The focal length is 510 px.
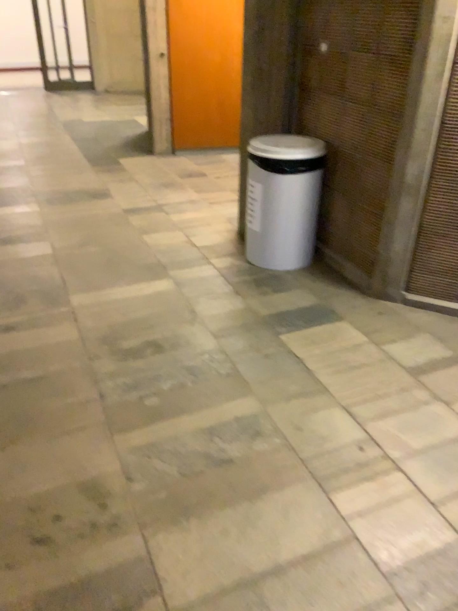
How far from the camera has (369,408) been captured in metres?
2.08

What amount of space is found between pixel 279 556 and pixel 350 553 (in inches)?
8.4

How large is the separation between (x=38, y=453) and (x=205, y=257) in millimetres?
1794

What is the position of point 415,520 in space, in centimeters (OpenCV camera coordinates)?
(59, 70, 162)

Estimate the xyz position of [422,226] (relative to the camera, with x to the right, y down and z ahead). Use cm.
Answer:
(98, -36, 257)

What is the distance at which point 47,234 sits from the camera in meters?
3.70

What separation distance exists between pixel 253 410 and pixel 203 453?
0.30m

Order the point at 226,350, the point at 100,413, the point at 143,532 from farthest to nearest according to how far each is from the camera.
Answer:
the point at 226,350 > the point at 100,413 > the point at 143,532

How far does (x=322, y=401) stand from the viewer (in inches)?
83.3

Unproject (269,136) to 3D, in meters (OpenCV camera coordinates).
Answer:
(0.27, -1.05, 3.30)

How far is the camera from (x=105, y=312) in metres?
2.73

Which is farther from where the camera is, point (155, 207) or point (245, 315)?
point (155, 207)

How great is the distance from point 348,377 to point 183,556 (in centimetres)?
109

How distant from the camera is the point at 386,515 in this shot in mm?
1634

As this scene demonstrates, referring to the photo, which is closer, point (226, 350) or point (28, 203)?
point (226, 350)

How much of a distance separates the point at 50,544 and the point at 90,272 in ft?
6.17

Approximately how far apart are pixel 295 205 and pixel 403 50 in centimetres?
93

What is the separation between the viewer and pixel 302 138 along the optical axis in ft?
10.4

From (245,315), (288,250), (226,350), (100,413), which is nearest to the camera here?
(100,413)

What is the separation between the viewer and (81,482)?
5.70ft

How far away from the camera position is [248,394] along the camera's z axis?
2.16m

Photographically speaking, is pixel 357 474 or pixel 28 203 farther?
pixel 28 203

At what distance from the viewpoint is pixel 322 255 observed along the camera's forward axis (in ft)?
10.8
